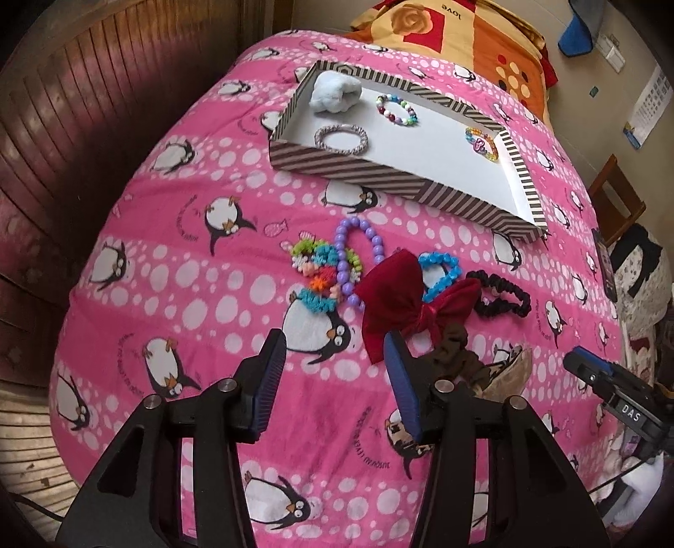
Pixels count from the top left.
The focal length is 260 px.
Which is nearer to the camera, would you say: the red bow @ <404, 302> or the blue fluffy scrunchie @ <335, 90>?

the red bow

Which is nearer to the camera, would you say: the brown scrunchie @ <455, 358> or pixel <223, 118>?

the brown scrunchie @ <455, 358>

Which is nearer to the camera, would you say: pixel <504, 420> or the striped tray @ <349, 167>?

pixel <504, 420>

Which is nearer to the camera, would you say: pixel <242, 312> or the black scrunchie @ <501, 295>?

pixel <242, 312>

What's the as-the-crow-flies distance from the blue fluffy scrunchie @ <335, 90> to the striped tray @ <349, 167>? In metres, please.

0.114 m

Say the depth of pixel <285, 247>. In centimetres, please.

20.4 cm

